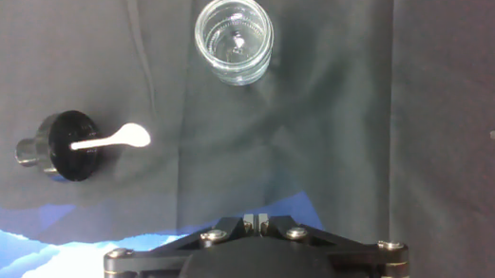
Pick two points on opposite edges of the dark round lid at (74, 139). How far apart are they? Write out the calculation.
Physical size ≈ 6.3 cm
Endpoints: (74, 111), (74, 180)
Size in pixels = 180 - 111 = 69 px
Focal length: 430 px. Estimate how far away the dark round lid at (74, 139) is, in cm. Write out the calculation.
Distance from the camera = focal length * physical size / size in pixels = 430 * 6.3 / 69 = 39.3 cm
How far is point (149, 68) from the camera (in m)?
0.430
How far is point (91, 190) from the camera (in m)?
0.421
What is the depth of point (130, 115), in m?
0.427
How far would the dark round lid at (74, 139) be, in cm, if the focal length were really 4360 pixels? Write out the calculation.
Distance from the camera = focal length * physical size / size in pixels = 4360 * 6.3 / 69 = 398.1 cm
